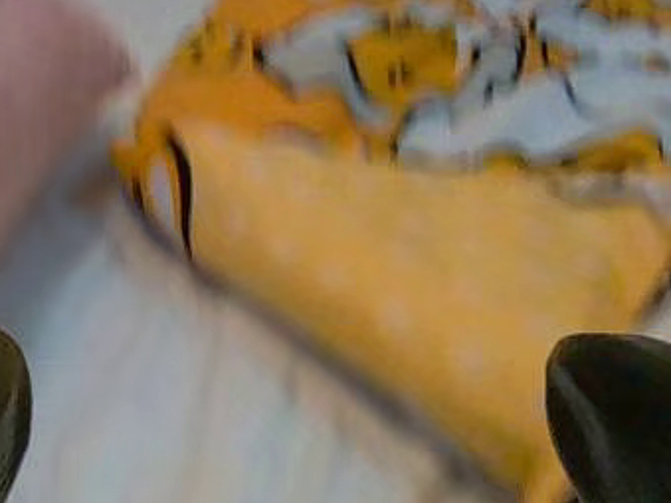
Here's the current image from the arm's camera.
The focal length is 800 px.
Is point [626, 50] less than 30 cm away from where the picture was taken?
No.
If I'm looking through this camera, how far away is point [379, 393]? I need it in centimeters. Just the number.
28
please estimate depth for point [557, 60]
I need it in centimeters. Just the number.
54
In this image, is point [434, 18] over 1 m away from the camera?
No.
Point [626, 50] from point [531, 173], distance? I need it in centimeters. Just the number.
21
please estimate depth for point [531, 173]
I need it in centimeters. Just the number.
40
